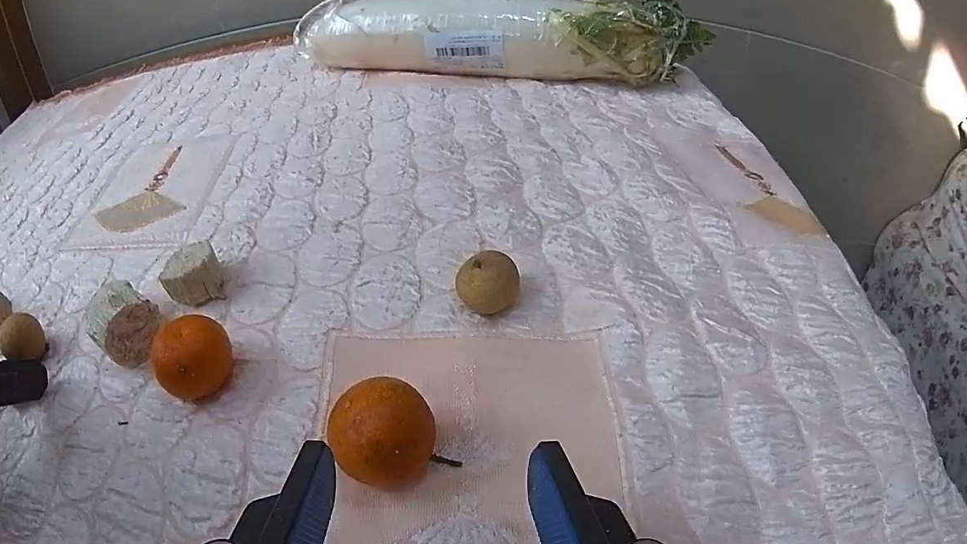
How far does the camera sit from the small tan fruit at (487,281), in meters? 0.187 meters
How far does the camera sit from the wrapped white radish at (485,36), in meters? 0.328 meters
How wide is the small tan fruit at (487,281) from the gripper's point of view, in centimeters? 2.5 centimeters
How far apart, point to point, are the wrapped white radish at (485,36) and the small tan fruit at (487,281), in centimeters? 24.2 centimeters
